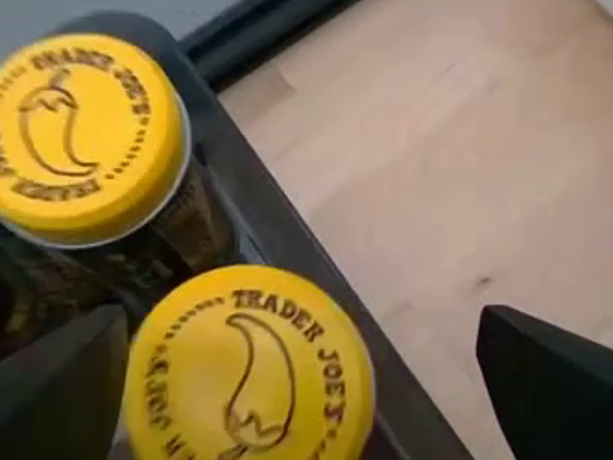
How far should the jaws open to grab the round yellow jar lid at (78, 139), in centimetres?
4.6cm.
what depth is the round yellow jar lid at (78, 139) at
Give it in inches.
5.0in.
